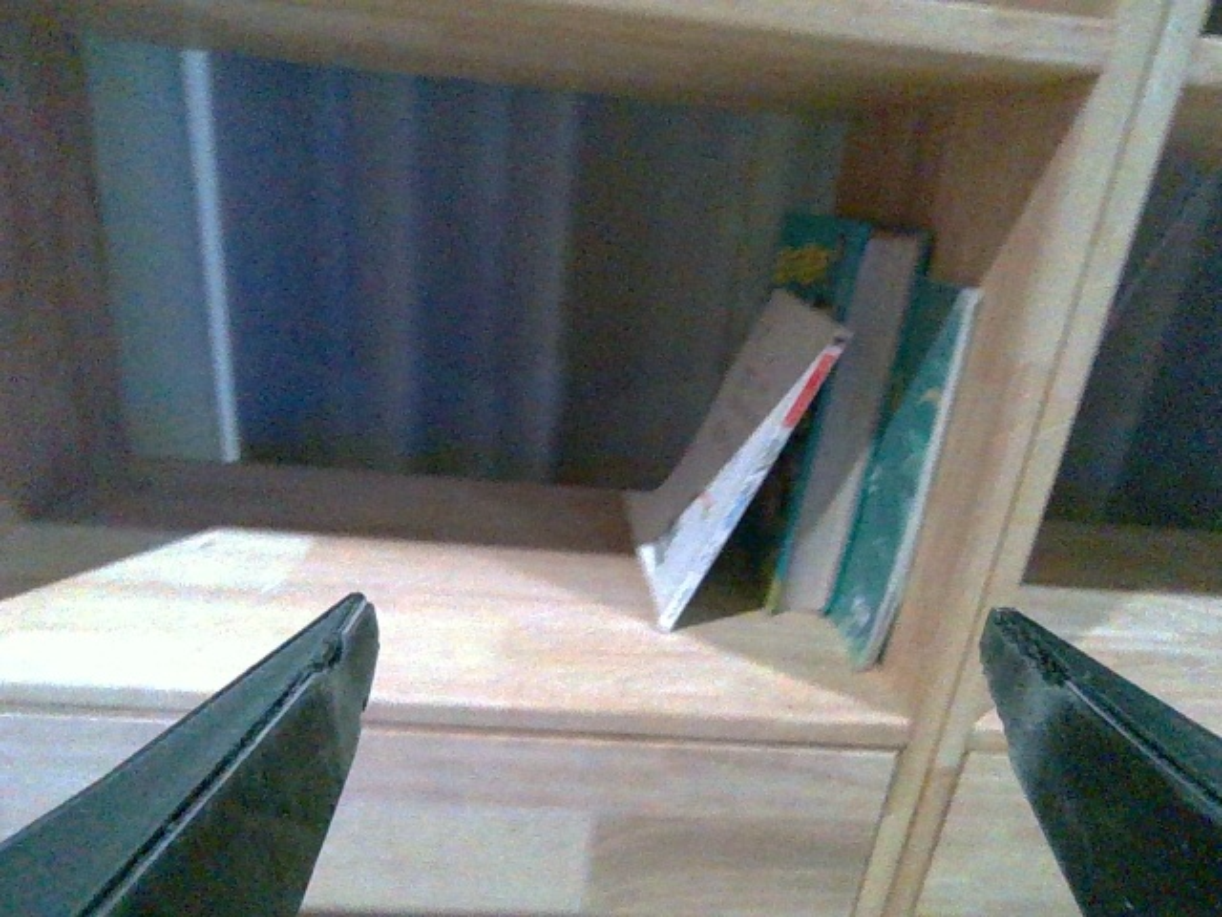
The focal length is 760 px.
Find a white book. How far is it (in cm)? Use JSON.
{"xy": [846, 421], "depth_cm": 45.4}
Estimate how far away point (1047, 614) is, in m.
0.541
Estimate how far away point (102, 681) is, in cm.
37.9
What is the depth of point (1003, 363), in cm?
35.1
